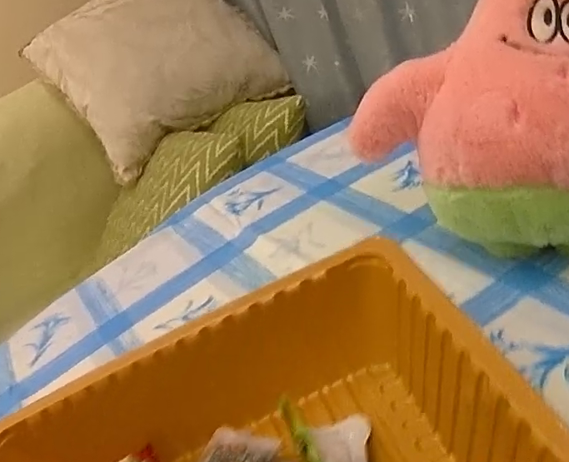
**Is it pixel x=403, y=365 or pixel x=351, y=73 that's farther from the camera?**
pixel x=351, y=73

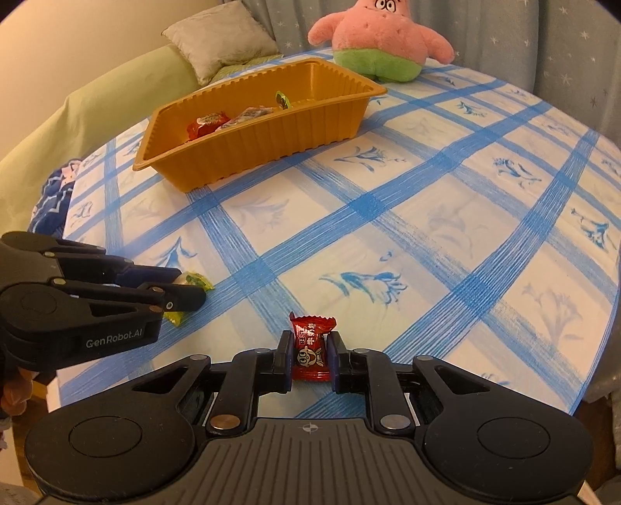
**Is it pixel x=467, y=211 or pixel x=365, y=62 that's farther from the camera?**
pixel x=365, y=62

